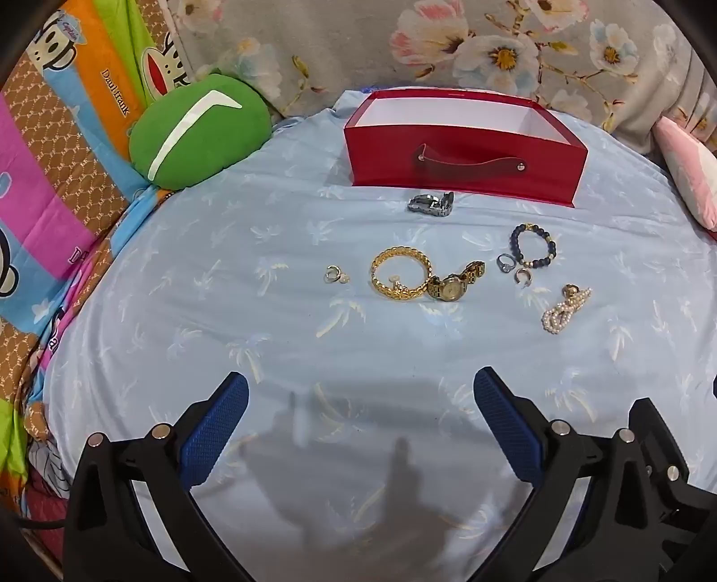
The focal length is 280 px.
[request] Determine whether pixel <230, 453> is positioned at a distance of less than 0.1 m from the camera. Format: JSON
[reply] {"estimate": false}
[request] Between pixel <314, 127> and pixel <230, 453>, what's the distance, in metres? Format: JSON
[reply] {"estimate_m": 0.593}
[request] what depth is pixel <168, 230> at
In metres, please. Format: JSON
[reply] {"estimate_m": 0.399}
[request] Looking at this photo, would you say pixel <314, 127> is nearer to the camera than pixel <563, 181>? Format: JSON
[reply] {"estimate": false}
